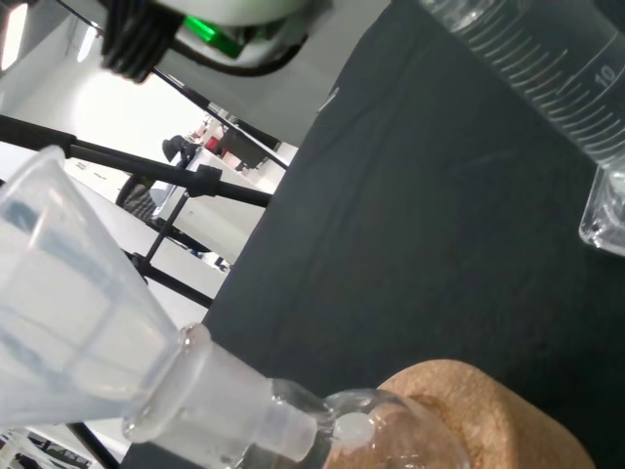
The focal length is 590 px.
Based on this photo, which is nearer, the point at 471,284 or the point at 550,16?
the point at 550,16

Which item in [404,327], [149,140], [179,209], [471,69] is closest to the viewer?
[404,327]

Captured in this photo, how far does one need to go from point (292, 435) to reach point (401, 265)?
164 millimetres

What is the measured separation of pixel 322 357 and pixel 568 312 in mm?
148

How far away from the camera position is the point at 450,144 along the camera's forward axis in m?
0.32

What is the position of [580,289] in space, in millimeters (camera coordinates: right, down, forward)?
(76, 16, 172)

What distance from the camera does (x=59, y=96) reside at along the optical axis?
5008 millimetres

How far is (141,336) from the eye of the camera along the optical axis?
11.4cm

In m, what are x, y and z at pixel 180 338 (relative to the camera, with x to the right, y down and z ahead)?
(-0.027, 0.021, 0.121)

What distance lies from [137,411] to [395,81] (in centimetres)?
44.9

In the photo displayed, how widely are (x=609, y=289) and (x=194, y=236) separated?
2.28m

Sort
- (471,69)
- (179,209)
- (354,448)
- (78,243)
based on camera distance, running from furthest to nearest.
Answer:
1. (179,209)
2. (471,69)
3. (354,448)
4. (78,243)

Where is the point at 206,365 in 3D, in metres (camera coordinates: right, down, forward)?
(-0.021, 0.026, 0.118)

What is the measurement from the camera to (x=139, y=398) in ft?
0.37

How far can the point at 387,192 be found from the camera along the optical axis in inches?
14.24

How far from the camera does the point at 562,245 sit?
0.19 m

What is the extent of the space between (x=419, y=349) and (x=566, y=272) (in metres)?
0.07

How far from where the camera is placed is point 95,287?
10.9 centimetres

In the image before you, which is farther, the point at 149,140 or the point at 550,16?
the point at 149,140

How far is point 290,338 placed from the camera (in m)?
0.35

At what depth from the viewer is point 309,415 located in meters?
0.13

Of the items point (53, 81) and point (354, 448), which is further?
point (53, 81)

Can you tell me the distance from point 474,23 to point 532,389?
3.82 inches
